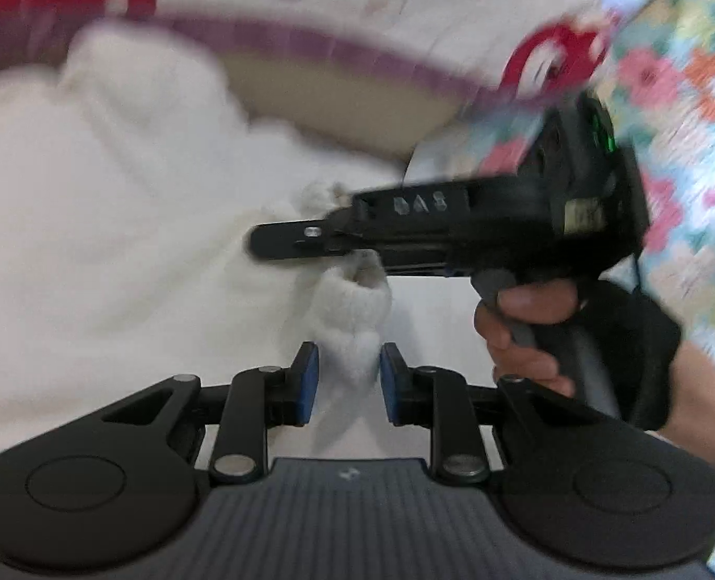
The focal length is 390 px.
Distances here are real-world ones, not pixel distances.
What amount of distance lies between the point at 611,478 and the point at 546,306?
0.124 meters

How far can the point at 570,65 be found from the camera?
0.502 metres

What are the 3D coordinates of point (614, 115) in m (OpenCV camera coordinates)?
(0.518, -0.337, 0.589)

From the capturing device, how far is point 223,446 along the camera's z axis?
0.067 m

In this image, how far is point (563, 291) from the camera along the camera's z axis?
0.162 m

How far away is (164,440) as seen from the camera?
0.063m

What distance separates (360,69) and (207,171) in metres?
0.238

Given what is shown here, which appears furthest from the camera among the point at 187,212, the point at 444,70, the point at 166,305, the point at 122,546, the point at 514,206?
the point at 444,70

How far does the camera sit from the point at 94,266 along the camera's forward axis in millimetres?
188

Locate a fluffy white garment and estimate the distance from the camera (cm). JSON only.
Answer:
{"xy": [82, 211], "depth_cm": 19.9}

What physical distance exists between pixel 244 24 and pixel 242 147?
12.9cm

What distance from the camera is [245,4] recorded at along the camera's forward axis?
280 mm

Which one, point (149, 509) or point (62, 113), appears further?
point (62, 113)

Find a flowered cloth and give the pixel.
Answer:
(698, 112)

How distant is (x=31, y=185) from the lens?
177 millimetres

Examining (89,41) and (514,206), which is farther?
(89,41)

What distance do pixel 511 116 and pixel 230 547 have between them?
691mm

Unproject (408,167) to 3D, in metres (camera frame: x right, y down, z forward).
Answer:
(0.088, -0.209, 0.636)

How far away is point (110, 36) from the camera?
0.226 metres
